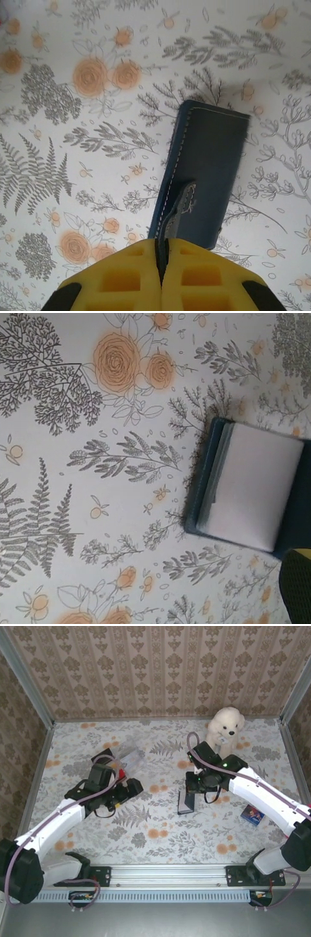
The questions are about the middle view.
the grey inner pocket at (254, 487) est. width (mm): 70
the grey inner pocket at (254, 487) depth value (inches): 11
